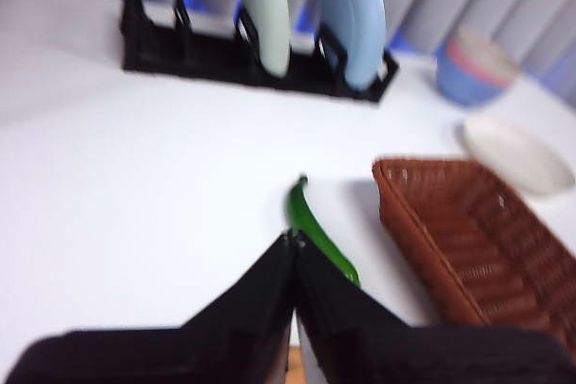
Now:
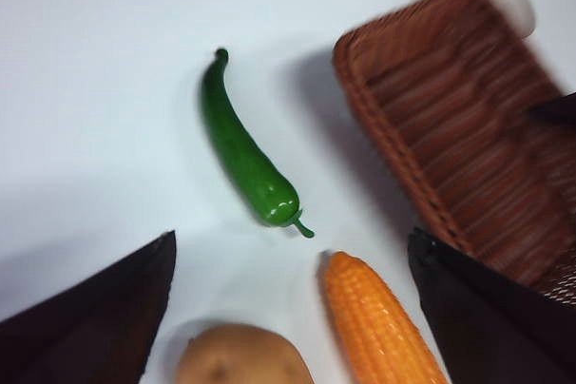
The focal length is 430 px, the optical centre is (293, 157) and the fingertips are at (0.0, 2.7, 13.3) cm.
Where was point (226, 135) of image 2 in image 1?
[304, 226]
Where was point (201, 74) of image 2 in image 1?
[288, 189]
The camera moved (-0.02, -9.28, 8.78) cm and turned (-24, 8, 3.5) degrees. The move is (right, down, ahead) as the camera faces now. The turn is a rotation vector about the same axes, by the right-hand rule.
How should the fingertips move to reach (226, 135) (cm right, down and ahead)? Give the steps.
Match in image 1: (304, 226)
Lens distortion: small
Without the rotation = (304, 226) rotated by (24, -8, -3.5) degrees = (241, 43)
Parallax in y = 43 - 135 = -92 px
Pixels from centre = 43 - 157 = -114 px
Depth = (focal length * move down - pixels from centre * move ahead) / parallax = (430 * (-9.28) - (-114) * 8.78) / (-92) = (-3990.4 - (-1000.92)) / (-92) = -2989.48 / (-92) = 32.5 cm
Right of the camera = (x - centre x) * depth / focal length = (226 - 293) * 32.5 / 430 = -5.1 cm
Down from the camera = (y - centre y) * depth / focal length = (135 - 157) * 32.5 / 430 = -1.7 cm
Offset = (right, down, depth) - fingertips = (-5.1, -1.7, 32.5) - (0.0, 2.7, 13.3) = (-5.1, -4.4, 19.2) cm
Between the fingers? no
